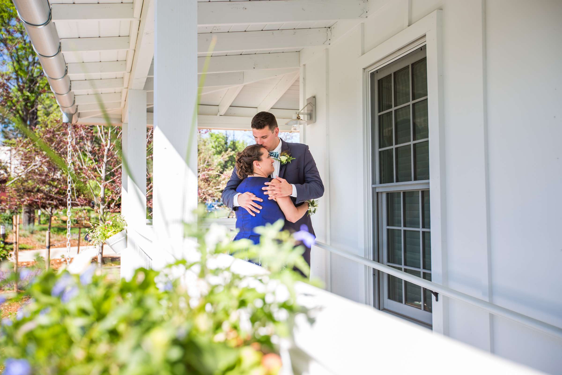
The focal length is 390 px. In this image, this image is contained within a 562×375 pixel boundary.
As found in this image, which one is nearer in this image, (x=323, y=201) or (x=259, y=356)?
(x=259, y=356)

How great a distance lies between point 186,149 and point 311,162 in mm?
1665

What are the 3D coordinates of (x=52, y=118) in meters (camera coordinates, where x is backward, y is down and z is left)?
(-11.61, -2.05, 6.77)

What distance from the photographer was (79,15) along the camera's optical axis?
3041 mm

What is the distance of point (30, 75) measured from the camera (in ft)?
41.8

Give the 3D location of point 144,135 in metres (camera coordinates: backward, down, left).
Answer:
(-5.28, -0.71, 1.84)

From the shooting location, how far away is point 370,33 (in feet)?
11.1

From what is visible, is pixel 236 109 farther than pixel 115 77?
Yes

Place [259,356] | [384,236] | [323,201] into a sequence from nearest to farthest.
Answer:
1. [259,356]
2. [384,236]
3. [323,201]

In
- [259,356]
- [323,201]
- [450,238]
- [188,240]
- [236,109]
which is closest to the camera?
[259,356]

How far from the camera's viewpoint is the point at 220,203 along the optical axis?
14.3m

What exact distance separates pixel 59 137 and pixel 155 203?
10550mm

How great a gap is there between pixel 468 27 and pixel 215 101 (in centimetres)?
472

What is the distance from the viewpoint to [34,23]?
8.87 ft

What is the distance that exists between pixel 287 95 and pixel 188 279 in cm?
573

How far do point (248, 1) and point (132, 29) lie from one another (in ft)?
3.70

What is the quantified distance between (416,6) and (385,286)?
219cm

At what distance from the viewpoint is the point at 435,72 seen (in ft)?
8.52

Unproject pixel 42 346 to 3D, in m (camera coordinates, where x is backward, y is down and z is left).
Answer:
(-0.52, 0.21, 0.32)

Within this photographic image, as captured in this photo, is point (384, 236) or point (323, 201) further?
point (323, 201)

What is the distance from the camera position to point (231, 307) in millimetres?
614

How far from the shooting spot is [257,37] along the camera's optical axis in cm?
392

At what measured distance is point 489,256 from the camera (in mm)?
2234
